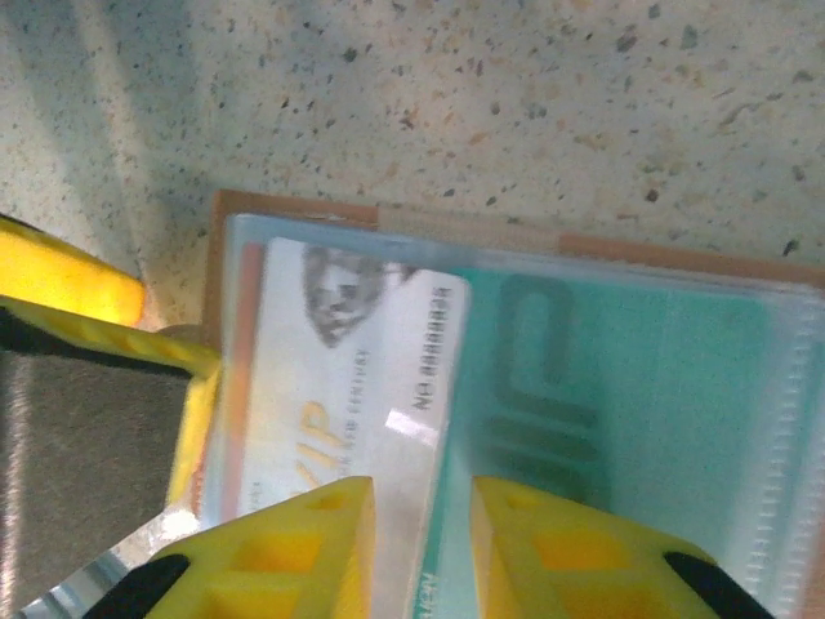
Filling the blank in 'the white card at (348,373) is to the ___ of the teal-green card at (619,387)', which word makes it true, left or right? -> left
If the image were flipped horizontally, which would be further left, the white card at (348,373) or the teal-green card at (619,387)? -> the teal-green card
